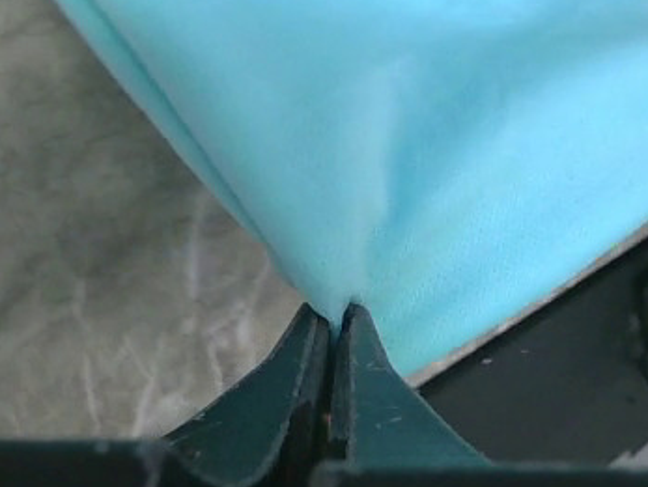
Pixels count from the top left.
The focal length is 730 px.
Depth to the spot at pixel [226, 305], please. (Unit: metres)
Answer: 0.251 m.
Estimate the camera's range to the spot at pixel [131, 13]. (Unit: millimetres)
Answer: I'd say 178 mm.
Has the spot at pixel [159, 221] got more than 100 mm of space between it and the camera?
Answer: Yes.
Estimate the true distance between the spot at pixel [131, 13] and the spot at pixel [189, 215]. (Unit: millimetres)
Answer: 75 mm or so.
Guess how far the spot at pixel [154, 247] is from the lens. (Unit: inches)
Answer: It's 9.1 in away.
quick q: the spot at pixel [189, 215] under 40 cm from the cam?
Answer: Yes.
